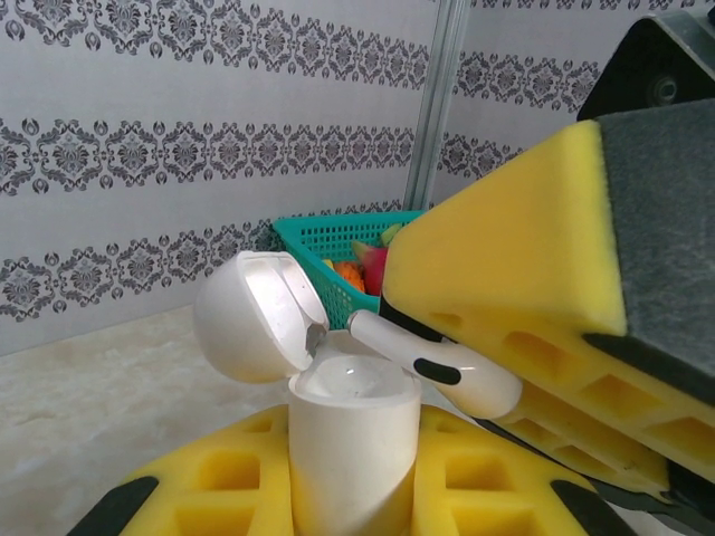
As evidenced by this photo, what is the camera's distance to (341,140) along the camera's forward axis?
2.239ft

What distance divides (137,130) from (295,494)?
0.494 metres

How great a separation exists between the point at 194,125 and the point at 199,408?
0.317 metres

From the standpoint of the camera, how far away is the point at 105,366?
45.9 cm

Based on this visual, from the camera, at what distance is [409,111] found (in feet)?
2.524

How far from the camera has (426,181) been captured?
32.62 inches

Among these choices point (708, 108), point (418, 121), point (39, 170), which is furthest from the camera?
point (418, 121)

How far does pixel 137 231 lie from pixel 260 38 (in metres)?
0.274

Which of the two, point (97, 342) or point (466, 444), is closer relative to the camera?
point (466, 444)

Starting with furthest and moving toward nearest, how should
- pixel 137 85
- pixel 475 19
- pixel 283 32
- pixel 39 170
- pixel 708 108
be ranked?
pixel 475 19 > pixel 283 32 > pixel 137 85 > pixel 39 170 > pixel 708 108

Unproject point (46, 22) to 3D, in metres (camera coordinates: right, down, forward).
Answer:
(-0.267, -0.219, 0.382)

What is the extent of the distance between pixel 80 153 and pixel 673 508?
513 mm

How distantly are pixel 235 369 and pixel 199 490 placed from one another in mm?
18

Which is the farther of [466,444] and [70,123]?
[70,123]

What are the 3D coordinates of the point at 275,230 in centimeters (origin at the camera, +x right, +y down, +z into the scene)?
(-10.3, -5.7, 60.5)

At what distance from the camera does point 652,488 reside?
79 millimetres

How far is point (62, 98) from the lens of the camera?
1.346ft

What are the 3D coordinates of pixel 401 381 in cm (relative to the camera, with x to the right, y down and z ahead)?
(0.8, 1.8, 7.2)

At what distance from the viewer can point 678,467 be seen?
77 millimetres

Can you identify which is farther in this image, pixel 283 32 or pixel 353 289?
pixel 283 32

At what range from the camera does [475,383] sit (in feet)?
0.245

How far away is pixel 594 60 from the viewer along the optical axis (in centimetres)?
60.7

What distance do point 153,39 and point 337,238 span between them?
1.171ft
